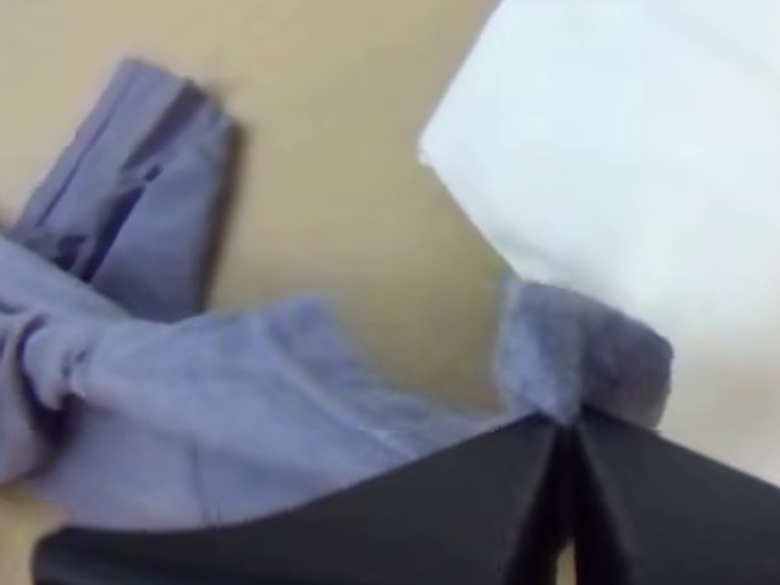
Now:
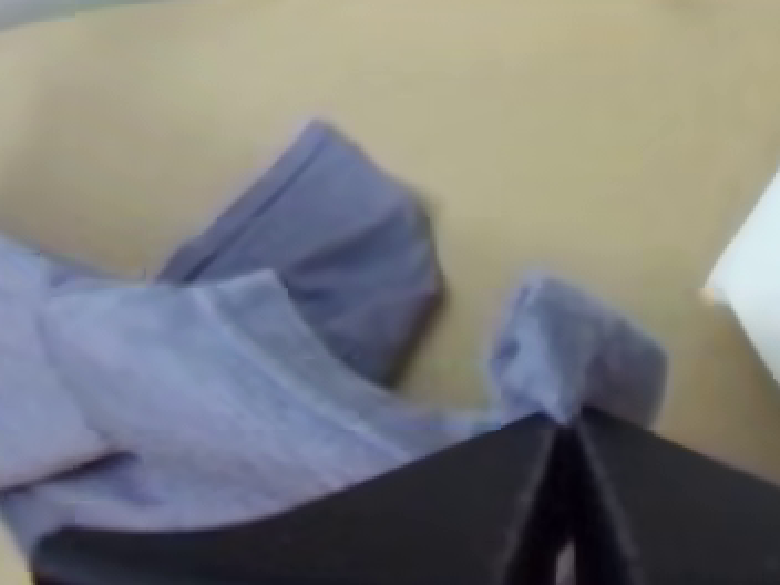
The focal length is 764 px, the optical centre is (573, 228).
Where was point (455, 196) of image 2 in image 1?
[248, 110]
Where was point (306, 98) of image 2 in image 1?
[126, 39]
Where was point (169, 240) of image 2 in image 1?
[26, 181]
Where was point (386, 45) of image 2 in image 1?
out of view
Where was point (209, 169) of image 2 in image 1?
[49, 109]
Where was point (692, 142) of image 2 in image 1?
[436, 44]
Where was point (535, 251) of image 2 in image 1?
[304, 145]
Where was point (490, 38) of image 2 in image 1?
out of view
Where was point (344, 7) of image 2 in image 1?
out of view
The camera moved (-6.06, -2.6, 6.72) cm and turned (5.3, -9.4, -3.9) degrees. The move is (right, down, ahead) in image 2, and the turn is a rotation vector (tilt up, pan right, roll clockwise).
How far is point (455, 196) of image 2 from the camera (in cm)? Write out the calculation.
Same point in image 1: (248, 110)
Lens distortion: too large to triangulate
Estimated depth ≈ 38.1 cm
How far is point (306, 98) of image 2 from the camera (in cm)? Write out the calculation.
Same point in image 1: (126, 39)
Lens distortion: too large to triangulate
Estimated depth ≈ 44.0 cm
